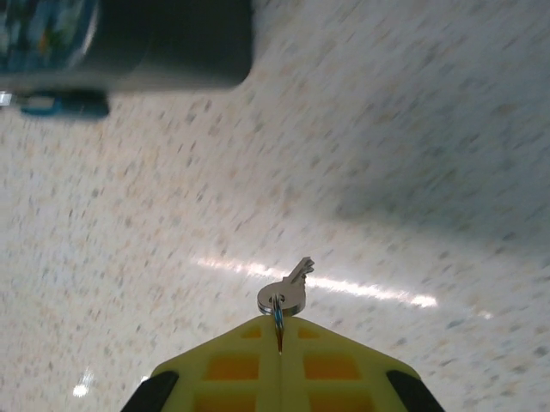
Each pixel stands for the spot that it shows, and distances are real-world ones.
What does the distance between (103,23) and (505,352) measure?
15.9cm

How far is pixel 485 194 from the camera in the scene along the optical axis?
0.370ft

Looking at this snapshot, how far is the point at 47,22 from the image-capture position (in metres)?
0.065

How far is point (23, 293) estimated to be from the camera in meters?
0.214

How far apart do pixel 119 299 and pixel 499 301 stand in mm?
180

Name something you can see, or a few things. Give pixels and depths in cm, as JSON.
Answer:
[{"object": "key", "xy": [288, 287], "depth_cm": 10.2}]

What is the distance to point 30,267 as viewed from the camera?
0.674ft

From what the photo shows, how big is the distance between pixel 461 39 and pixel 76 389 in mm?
282

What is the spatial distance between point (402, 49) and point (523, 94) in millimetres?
40

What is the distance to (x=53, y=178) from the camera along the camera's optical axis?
0.180 metres

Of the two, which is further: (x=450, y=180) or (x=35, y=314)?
(x=35, y=314)

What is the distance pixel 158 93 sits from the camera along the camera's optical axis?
0.476ft

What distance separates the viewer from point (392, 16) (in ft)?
0.359

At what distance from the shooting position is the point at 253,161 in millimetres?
138

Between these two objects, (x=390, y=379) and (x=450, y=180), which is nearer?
(x=390, y=379)

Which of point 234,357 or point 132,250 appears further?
point 132,250

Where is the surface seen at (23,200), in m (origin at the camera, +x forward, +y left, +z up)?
(0.193, 0.146, 0.005)

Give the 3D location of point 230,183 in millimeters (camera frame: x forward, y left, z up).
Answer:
(144, 19, 11)
